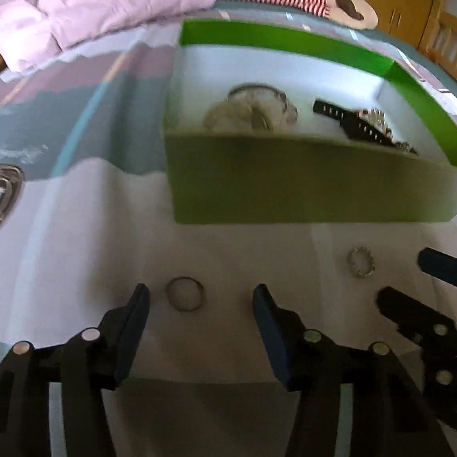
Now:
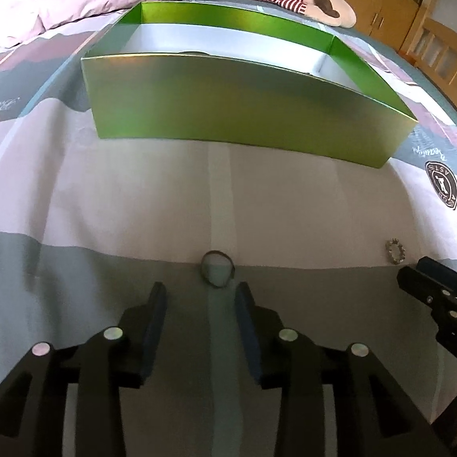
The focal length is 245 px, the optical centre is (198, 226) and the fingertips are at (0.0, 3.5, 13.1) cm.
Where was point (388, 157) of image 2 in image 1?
[456, 213]
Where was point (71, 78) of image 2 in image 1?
[114, 125]
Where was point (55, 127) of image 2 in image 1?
[112, 205]
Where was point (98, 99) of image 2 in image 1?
[181, 182]
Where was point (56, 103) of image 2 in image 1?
[104, 166]
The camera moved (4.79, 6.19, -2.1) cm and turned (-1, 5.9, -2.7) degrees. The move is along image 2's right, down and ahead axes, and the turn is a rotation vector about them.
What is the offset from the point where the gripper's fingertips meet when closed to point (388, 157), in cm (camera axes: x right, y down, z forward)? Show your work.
Same point in image 1: (456, 213)
Lens distortion: too large to triangulate
Estimated depth ≈ 18.3 cm
Right of the camera ≈ 19.0 cm
Down from the camera ≈ -6.8 cm
Offset = (right, down, depth) − fingertips = (19.0, -6.8, 18.3) − (0.0, 3.5, 13.1) = (19.0, -10.3, 5.2) cm
Between the fingers? no
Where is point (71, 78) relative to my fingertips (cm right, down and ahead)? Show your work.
Same point in image 1: (114, 125)
Lens distortion: too large to triangulate
Estimated depth ≈ 20.7 cm
Right of the camera ≈ -14.1 cm
Down from the camera ≈ -16.4 cm
Offset = (right, down, depth) − fingertips = (-14.1, -16.4, 20.7) − (0.0, 3.5, 13.1) = (-14.1, -19.9, 7.6) cm
Between the fingers? no
